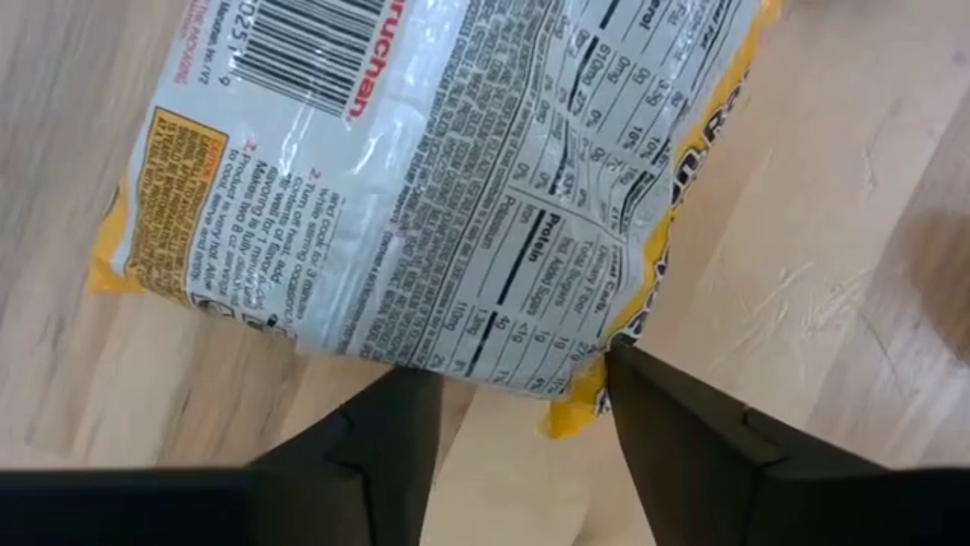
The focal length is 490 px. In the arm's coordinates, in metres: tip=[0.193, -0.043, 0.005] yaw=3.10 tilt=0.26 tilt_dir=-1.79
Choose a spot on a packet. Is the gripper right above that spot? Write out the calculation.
Packet: at (573, 408)
Spot straight below the gripper: (533, 363)
Gap right in the picture ≈ 0.008 m
Gap up in the picture ≈ -0.010 m
Picture right, in the arm's axes = (cos(yaw), sin(yaw)) = (cos(3.10), sin(3.10)) = (-0.999, 0.042)
Picture up, in the arm's axes = (-sin(yaw), cos(yaw)) = (-0.042, -0.999)
Move = gap right × picture right + gap up × picture up = 0.008 × (-0.999, 0.042) + (-0.010) × (-0.042, -0.999) = (-0.008, 0.010) m
Goal = tip + move = (0.193, -0.043) + (-0.008, 0.010) = (0.185, -0.033) m
Distance to move = √((-0.008)² + 0.010²) = 0.013 m
Lined up (within 0.02 m)? 0.013 < 0.02, so yes
